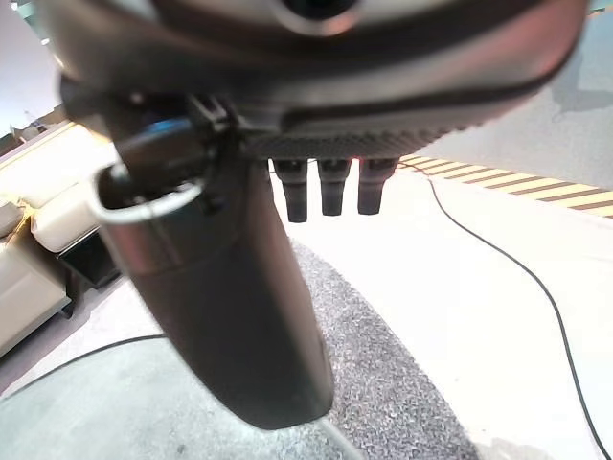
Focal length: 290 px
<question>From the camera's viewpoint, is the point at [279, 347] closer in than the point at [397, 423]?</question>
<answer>Yep.</answer>
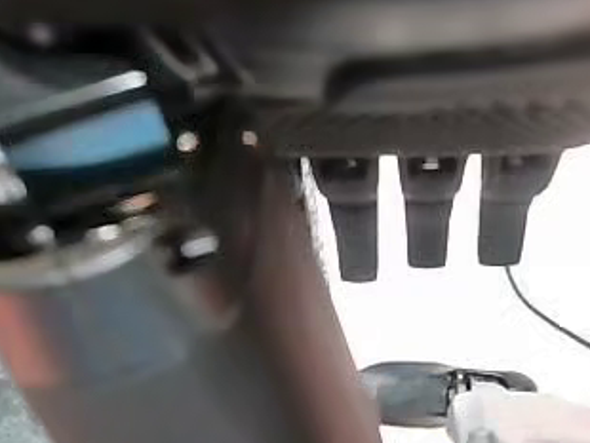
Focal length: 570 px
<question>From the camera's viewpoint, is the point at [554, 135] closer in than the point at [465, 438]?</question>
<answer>Yep.</answer>
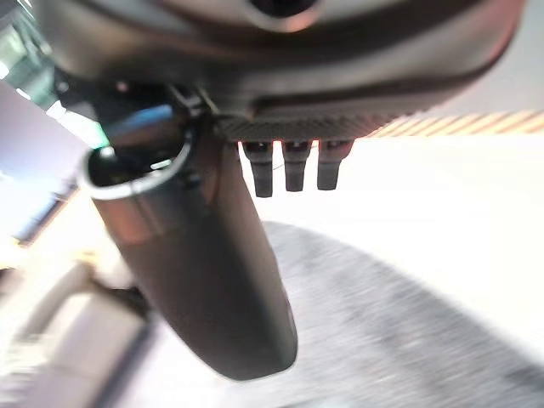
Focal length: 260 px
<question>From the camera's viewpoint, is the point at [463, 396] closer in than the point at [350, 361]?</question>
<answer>Yep.</answer>
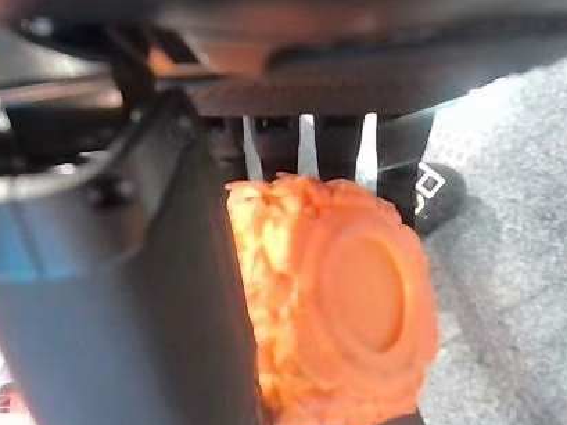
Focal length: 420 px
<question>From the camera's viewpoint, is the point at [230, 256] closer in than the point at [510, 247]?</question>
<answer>Yep.</answer>
